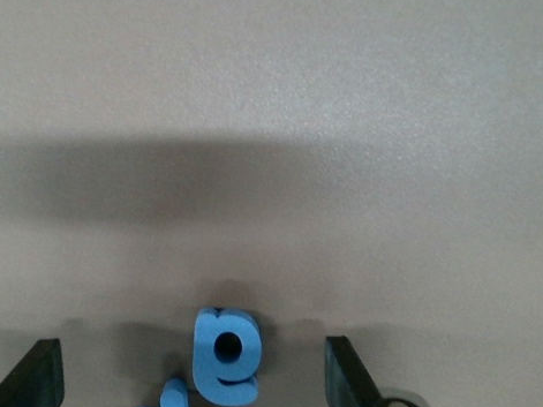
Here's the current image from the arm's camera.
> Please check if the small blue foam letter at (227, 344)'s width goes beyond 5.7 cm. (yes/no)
no
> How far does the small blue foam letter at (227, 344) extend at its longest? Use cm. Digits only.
3.4
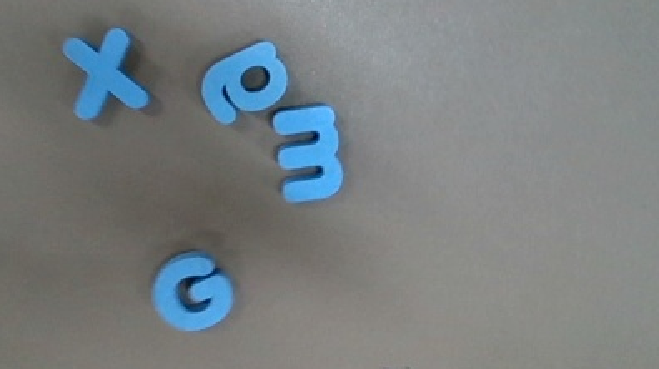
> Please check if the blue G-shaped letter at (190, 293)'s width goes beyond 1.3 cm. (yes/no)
yes
